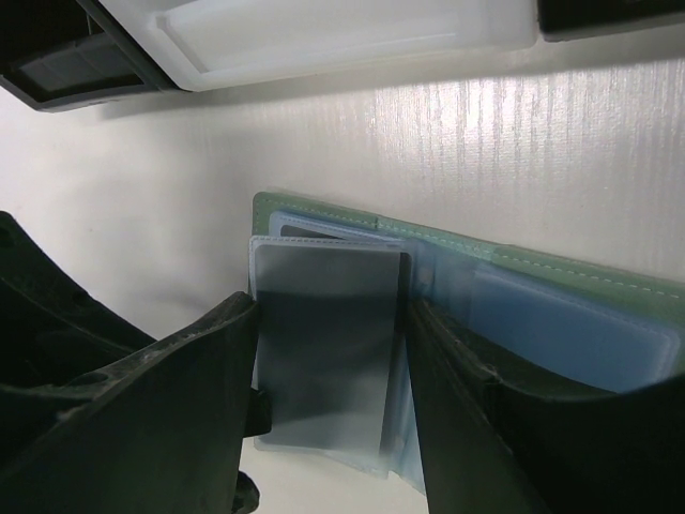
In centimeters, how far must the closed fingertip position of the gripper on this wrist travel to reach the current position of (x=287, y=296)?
1.7

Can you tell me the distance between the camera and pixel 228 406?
106mm

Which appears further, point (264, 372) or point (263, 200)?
point (263, 200)

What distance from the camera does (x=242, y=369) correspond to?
12.0cm

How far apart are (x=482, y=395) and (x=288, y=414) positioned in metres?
0.11

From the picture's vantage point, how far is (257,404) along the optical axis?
0.15 metres

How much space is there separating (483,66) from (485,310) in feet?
0.25

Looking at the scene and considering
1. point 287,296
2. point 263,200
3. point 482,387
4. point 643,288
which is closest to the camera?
point 482,387

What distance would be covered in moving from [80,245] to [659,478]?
1.056 feet

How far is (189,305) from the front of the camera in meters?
0.23

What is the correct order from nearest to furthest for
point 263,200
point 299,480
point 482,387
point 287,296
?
point 482,387, point 287,296, point 263,200, point 299,480

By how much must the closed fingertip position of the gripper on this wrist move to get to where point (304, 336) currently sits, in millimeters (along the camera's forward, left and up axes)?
(4, 10, -12)

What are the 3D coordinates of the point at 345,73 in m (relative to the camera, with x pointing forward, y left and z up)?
(0.152, -0.002, 0.065)

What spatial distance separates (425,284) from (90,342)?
11.6cm

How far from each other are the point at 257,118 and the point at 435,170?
0.08 meters

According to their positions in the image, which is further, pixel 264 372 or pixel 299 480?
pixel 299 480

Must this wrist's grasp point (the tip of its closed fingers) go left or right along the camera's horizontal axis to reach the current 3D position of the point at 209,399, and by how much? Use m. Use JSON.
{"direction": "left", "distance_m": 0.026}

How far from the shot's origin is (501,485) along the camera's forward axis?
2.64 inches

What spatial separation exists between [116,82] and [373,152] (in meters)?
0.12

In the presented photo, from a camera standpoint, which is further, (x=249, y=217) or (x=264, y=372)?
(x=249, y=217)

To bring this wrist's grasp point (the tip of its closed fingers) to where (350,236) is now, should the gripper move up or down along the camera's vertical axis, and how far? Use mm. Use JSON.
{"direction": "up", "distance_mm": 25}

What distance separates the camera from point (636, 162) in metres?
0.11

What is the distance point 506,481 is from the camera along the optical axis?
6.5cm

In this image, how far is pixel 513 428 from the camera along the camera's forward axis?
0.06 m

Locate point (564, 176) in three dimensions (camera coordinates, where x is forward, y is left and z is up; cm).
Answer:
(12.0, -6.5, 2.2)

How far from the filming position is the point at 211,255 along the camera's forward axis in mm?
211

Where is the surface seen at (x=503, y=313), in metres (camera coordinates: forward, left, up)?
(0.132, -0.052, -0.019)
